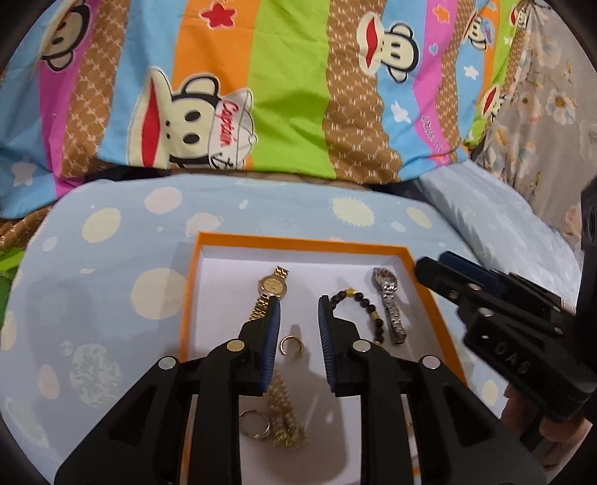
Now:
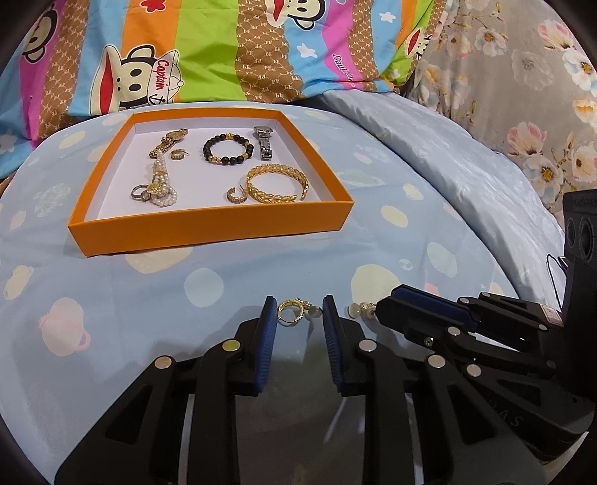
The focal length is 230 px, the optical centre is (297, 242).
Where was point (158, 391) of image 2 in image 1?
on the gripper
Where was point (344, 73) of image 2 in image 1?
[434, 144]
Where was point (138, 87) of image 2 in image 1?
[196, 138]
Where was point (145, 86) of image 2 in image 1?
[206, 139]
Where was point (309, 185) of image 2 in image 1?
hidden
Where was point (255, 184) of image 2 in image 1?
hidden
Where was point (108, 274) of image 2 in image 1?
out of view
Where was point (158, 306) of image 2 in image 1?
out of view
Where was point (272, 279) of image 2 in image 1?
out of view
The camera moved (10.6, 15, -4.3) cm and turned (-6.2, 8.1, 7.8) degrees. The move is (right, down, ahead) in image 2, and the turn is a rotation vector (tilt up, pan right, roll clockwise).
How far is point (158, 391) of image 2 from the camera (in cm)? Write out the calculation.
Match in image 1: it moves with the camera, so can't triangulate
Depth ≈ 5.0 cm
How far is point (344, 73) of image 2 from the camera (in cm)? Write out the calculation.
Match in image 1: (434, 144)
Lens distortion: too large to triangulate
Depth ≈ 52.7 cm
